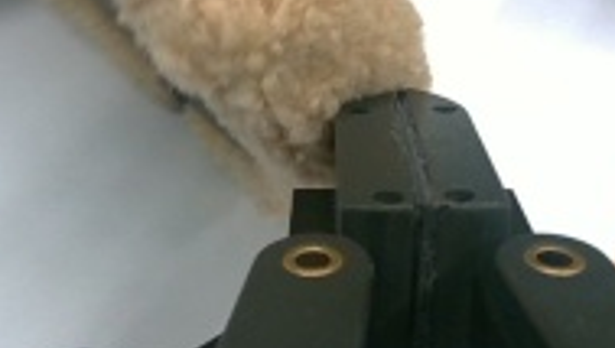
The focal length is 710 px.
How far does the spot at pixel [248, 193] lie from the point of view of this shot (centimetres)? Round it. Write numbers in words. Eighteen centimetres.
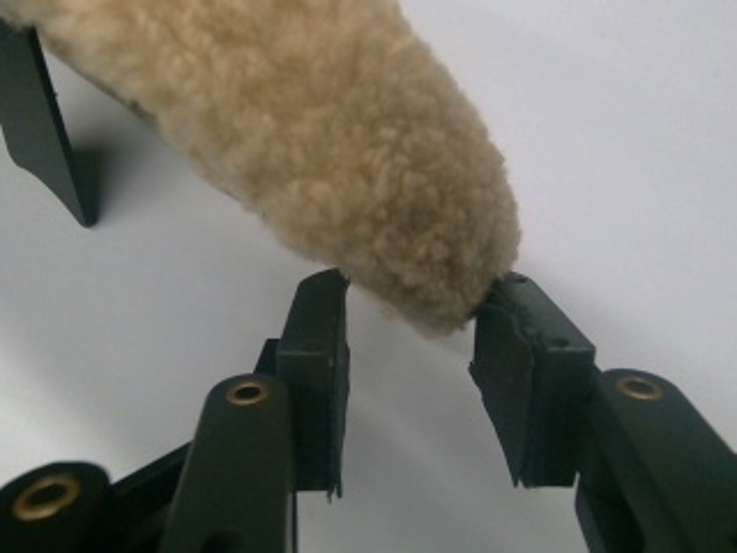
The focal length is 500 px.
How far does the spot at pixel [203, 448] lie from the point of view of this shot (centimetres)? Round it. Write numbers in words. Six centimetres.
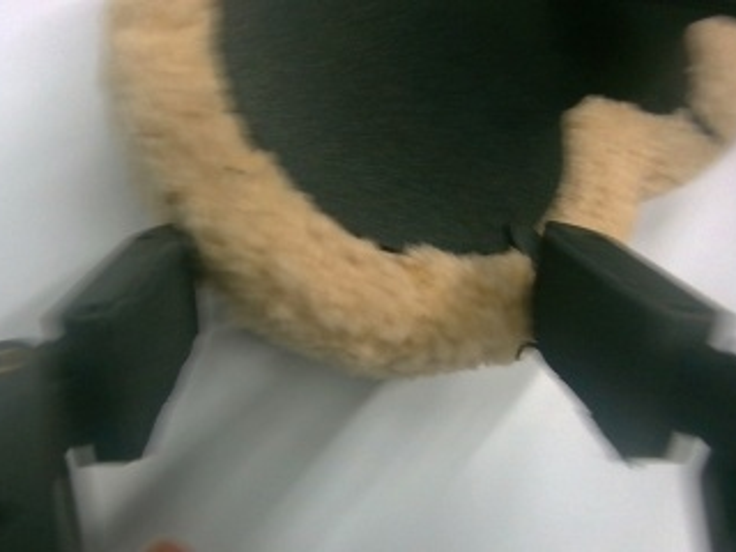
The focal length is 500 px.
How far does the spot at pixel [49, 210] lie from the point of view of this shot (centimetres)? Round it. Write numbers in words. Eleven centimetres.
